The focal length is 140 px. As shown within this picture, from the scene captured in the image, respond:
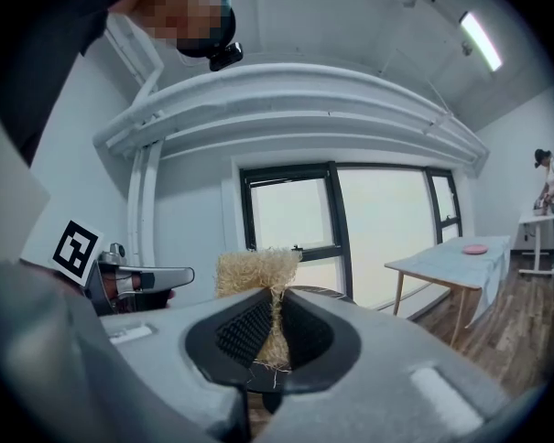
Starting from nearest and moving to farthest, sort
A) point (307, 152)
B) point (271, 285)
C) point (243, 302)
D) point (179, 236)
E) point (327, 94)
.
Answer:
point (243, 302) < point (271, 285) < point (327, 94) < point (179, 236) < point (307, 152)

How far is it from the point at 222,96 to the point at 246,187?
797 mm

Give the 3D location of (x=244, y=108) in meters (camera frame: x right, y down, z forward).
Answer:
(-0.220, -0.769, 0.764)

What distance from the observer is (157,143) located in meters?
0.839

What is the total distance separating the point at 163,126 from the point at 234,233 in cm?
99.0

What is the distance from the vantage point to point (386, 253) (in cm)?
130.8

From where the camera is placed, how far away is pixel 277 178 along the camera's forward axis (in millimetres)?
1325

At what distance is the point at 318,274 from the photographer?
131.3cm

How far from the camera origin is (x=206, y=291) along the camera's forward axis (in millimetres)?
941

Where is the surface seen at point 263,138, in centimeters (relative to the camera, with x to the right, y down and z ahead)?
(-11.8, -70.6, 106.1)

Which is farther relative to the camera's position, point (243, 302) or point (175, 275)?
point (175, 275)

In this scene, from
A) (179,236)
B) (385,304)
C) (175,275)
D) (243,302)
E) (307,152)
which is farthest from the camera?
(385,304)

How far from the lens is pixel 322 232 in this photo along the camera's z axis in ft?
4.526

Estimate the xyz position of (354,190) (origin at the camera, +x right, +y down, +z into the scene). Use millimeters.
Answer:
(862, -337, 1384)

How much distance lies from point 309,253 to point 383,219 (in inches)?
38.07

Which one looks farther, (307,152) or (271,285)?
(307,152)

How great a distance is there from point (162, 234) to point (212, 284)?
23.82 inches

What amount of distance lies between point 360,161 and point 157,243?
2201mm

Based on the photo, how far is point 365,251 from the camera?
131.0 centimetres

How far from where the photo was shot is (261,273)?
4.22 inches

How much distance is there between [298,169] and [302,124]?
0.441m

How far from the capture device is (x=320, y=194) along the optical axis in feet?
4.597
